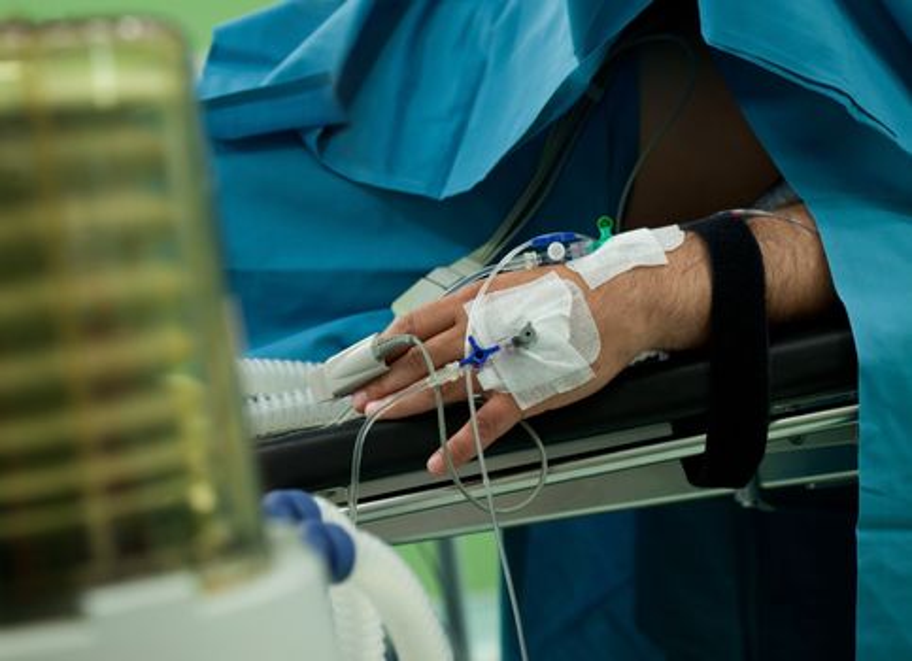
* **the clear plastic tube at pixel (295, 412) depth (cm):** 129
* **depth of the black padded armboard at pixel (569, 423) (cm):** 126
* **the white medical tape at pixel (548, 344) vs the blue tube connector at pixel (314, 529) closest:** blue tube connector
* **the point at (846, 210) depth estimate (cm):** 135
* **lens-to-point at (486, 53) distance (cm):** 167
